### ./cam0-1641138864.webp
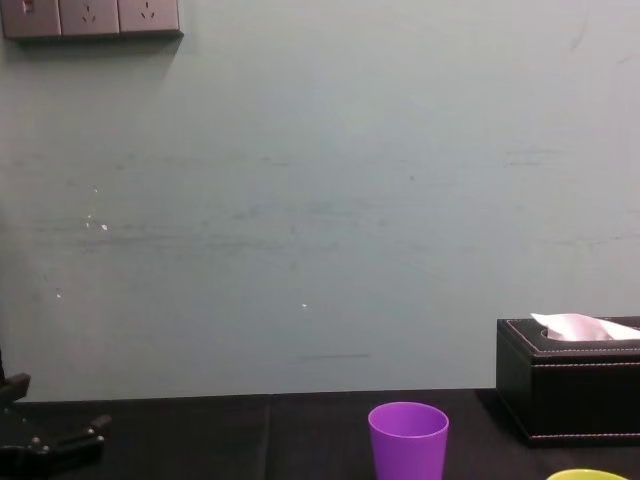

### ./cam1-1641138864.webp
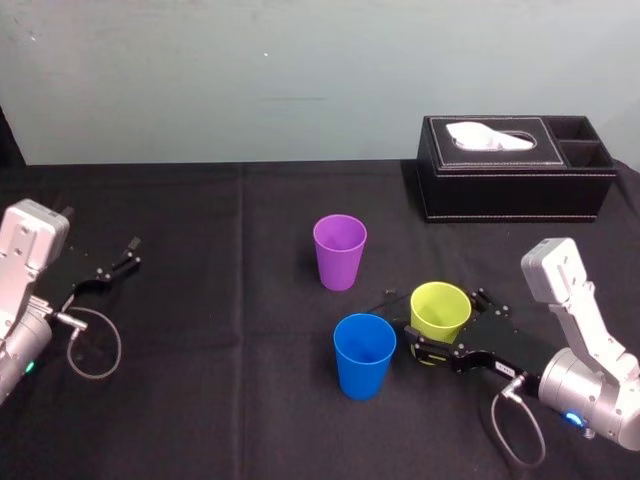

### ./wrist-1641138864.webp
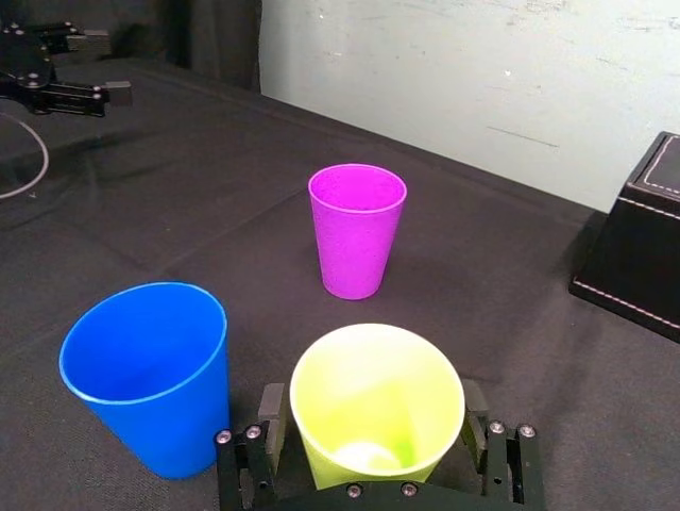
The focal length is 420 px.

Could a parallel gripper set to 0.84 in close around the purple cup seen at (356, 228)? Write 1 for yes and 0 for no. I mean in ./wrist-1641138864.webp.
0

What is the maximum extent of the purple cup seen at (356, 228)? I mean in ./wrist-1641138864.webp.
around 3.8 in

